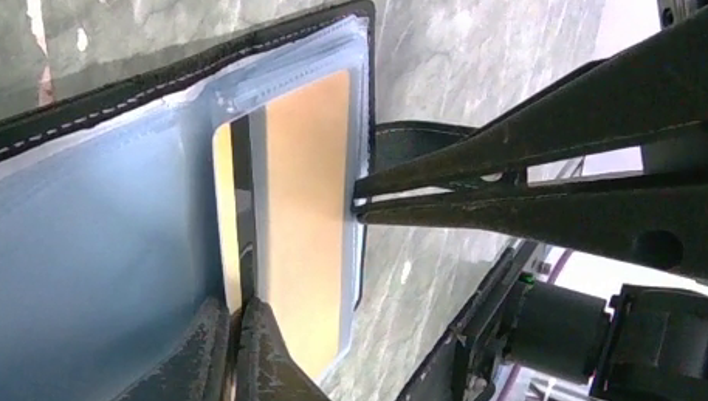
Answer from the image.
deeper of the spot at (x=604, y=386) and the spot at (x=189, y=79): spot at (x=604, y=386)
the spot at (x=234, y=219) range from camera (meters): 0.139
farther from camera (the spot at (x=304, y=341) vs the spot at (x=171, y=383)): spot at (x=304, y=341)
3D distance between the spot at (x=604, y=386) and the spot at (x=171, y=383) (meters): 0.411
